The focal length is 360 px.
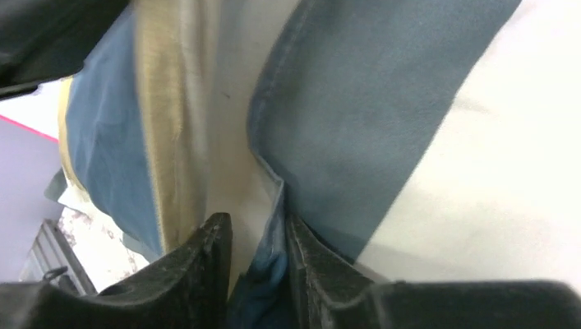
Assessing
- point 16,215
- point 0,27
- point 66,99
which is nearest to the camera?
point 0,27

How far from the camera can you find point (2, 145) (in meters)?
0.628

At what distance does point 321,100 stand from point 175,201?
6.7 cm

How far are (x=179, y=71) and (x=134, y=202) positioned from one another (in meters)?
0.111

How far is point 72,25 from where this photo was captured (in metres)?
0.081

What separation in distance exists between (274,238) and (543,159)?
0.284ft

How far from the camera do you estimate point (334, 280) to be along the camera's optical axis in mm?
79

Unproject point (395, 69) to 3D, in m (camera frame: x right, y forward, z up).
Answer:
(0.035, 0.121, 0.031)

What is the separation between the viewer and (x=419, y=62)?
118mm

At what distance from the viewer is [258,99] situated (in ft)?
0.496

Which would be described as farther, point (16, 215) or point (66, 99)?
point (16, 215)

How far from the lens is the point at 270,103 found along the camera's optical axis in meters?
0.149

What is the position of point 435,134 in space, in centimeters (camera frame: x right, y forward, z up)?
(4.4, 11.1, 0.9)

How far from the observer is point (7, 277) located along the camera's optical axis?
704 mm

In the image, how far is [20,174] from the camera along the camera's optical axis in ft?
2.174

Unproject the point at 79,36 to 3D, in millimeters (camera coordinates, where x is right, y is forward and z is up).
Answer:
(-56, 92, 34)

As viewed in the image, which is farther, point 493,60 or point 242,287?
point 242,287

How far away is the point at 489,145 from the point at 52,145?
2.600 ft

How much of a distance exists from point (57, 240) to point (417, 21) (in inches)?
29.96

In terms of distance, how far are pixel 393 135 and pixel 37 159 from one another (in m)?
0.774

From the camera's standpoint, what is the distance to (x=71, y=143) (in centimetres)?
25.3

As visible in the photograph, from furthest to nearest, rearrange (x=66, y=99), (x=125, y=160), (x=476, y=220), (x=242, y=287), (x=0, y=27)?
1. (x=66, y=99)
2. (x=125, y=160)
3. (x=242, y=287)
4. (x=476, y=220)
5. (x=0, y=27)
